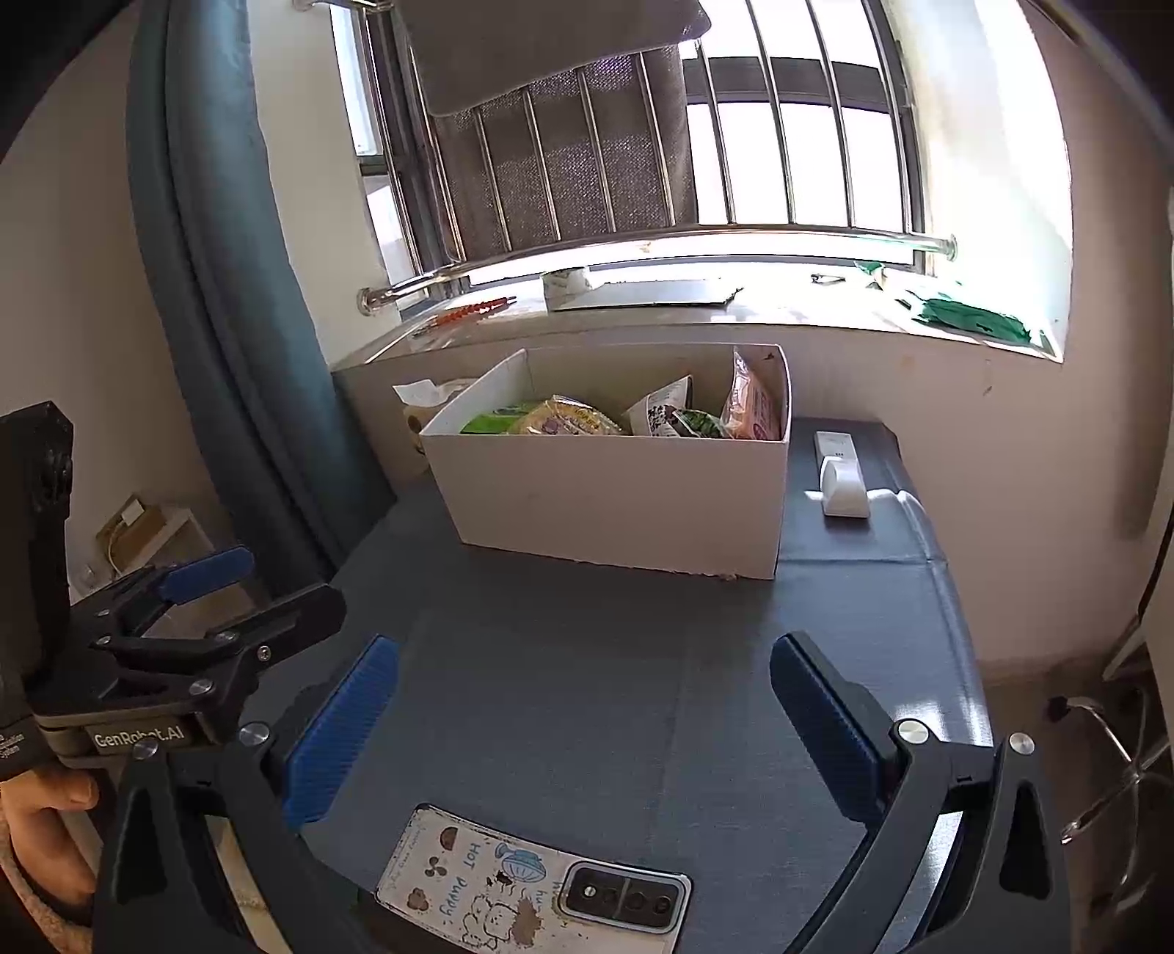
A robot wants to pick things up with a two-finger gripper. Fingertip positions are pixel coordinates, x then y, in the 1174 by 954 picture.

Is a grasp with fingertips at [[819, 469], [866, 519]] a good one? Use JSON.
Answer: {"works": false, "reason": "finger_hits_object"}

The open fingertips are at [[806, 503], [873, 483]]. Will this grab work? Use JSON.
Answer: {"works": true}

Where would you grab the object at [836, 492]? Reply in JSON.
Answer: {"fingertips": [[809, 470], [866, 474]]}

